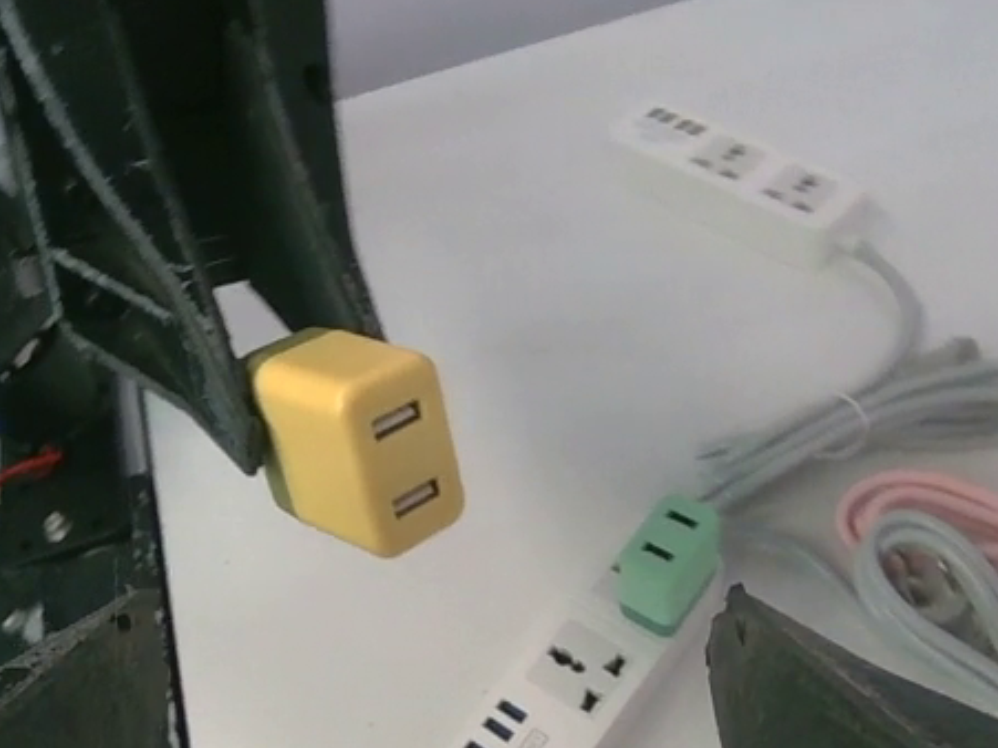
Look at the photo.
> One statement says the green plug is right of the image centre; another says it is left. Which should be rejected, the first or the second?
the second
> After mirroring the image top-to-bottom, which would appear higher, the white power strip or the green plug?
the white power strip
